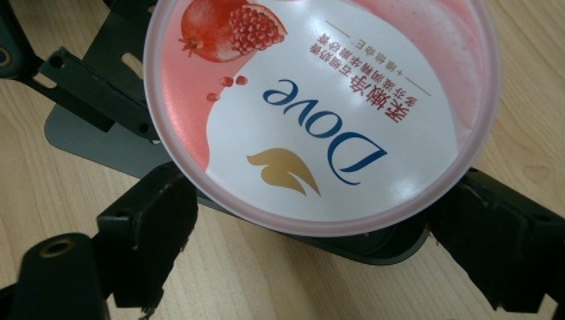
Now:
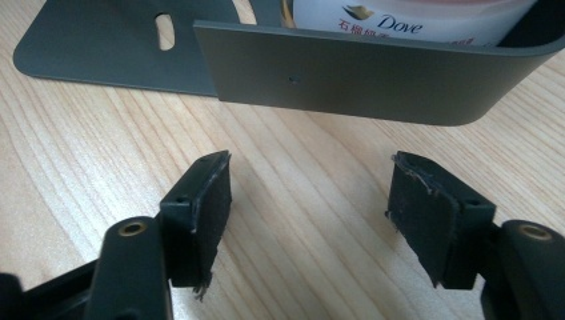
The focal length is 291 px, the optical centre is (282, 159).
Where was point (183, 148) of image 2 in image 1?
hidden
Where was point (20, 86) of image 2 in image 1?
[46, 152]
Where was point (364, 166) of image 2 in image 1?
[266, 276]
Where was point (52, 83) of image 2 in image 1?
[67, 154]
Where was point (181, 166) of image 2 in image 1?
hidden
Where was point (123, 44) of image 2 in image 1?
[121, 132]
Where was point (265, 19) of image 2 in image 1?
hidden
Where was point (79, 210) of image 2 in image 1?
hidden
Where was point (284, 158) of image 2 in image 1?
[213, 256]
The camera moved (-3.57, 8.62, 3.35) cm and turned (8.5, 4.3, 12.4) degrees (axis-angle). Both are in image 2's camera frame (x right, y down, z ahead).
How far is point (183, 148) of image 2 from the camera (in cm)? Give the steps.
Same point in image 1: hidden, so can't triangulate
Depth ≈ 11.7 cm
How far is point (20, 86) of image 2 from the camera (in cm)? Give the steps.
Same point in image 1: (46, 152)
Lens distortion: small
With the camera's turn undone = (46, 152) rotated by (-8.5, -4.3, -12.4) degrees = (11, 254)
Shift in y = 254 - 86 = 168 px
Pixels from centre = 254 - 159 = 95 px
Depth = (focal length × move down - pixels from centre × move ahead) / shift = (291 × 8.62 - 95 × 3.35) / 168 = (2508.42 - 318.25) / 168 = 2190.17 / 168 = 13.0 cm
